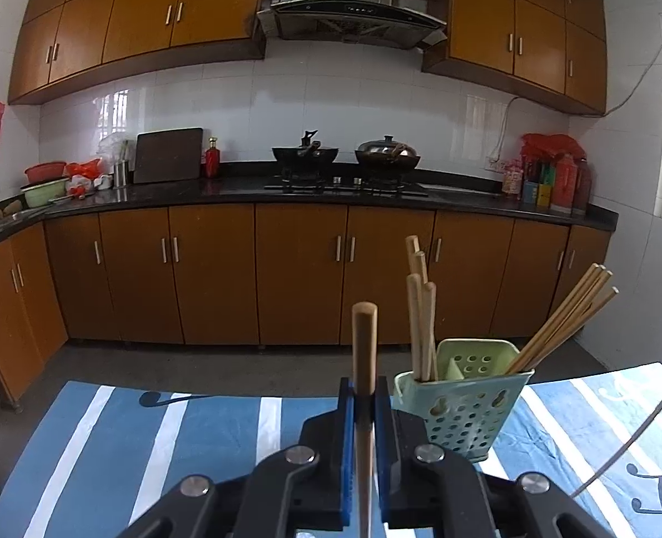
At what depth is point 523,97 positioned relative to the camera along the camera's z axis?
5.779 ft

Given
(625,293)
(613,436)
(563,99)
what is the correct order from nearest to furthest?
(613,436) → (625,293) → (563,99)

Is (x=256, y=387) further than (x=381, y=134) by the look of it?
No

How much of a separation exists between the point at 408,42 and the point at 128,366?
7.254 feet

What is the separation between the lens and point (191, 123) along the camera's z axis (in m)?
1.737

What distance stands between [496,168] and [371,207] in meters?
1.103

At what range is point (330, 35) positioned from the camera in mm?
1548

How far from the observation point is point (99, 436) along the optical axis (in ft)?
1.089

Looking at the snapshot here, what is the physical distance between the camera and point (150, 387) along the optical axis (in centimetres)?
131.3

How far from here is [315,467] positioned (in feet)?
0.228

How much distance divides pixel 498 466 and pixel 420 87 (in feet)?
6.446

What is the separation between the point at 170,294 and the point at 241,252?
40.9 centimetres

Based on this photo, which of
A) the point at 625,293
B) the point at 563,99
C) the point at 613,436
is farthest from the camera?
the point at 563,99

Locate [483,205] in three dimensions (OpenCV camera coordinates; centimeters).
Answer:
(70.9, -31.5, 148.0)

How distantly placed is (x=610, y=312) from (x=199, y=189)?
2318 mm

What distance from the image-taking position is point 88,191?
1625 millimetres

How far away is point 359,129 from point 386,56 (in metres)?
0.482

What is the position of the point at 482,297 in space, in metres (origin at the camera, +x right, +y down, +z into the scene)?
(0.759, 0.133, 1.588)

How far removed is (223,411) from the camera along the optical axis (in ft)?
1.352

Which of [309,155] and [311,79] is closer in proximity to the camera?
[309,155]

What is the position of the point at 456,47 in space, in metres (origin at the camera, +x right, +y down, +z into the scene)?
(0.577, -1.118, 1.348)

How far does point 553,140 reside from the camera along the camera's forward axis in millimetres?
1719

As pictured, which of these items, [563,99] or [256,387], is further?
[563,99]
